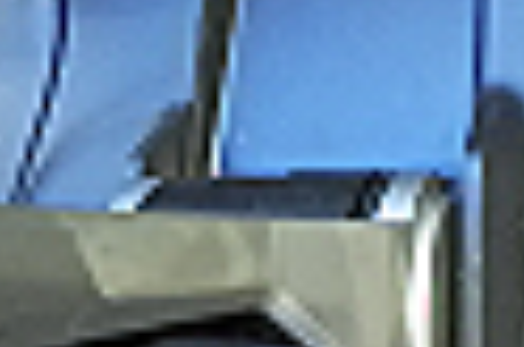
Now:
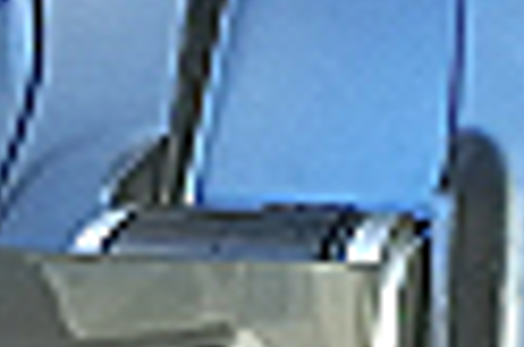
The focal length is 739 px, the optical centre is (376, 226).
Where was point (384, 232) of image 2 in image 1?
[417, 189]
